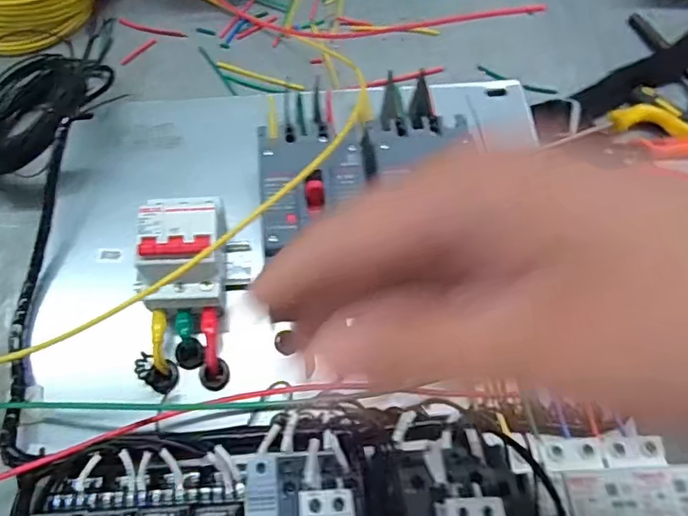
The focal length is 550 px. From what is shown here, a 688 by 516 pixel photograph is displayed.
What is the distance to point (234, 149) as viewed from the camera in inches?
19.14

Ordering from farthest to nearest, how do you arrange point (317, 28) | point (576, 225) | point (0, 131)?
point (317, 28) > point (0, 131) > point (576, 225)

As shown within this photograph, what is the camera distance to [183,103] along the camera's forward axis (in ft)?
1.591

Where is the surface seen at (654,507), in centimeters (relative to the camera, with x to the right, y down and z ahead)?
(15.7, 12.7, 32.3)

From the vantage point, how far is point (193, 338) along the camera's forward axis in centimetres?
39.1

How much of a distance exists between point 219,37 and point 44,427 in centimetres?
39.1

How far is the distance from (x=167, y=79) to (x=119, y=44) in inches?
2.60

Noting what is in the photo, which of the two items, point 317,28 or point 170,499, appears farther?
point 317,28

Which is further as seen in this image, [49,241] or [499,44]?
[499,44]

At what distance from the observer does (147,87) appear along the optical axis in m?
0.490

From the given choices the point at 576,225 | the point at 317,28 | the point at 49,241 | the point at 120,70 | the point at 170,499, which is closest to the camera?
the point at 576,225

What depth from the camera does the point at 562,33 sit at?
55.6 centimetres

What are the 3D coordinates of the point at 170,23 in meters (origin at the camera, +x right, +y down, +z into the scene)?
(-0.181, -0.245, 0.530)

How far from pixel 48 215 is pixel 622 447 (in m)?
0.416

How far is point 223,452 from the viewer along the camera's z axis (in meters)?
0.343

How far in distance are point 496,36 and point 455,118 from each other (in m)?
0.180

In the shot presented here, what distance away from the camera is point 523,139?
0.491m

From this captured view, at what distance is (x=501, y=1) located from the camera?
0.571 m

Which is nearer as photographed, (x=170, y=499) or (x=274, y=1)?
(x=170, y=499)

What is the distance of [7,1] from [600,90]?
56.3 centimetres

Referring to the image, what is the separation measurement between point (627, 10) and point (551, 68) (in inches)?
4.76

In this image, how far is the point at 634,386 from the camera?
0.461 feet

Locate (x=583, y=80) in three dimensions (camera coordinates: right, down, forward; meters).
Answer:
(0.218, -0.167, 0.527)
